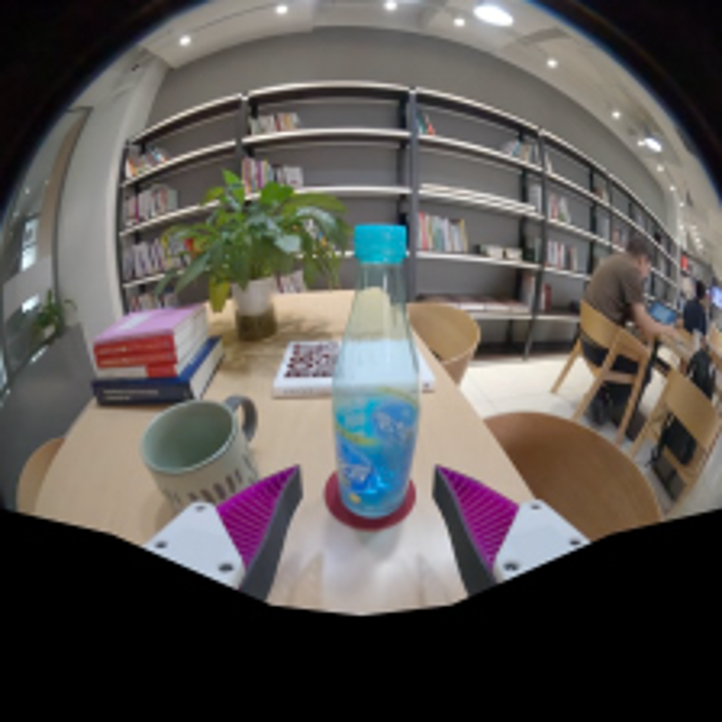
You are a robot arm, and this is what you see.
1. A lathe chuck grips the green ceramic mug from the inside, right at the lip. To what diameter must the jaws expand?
About 3.5 inches.
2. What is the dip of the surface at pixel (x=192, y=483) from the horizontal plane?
About 87°.
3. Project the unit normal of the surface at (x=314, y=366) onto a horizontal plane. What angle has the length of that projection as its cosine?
About 89°.
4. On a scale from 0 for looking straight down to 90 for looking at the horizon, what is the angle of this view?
About 63°.
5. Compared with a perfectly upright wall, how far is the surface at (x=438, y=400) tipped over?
About 90°.
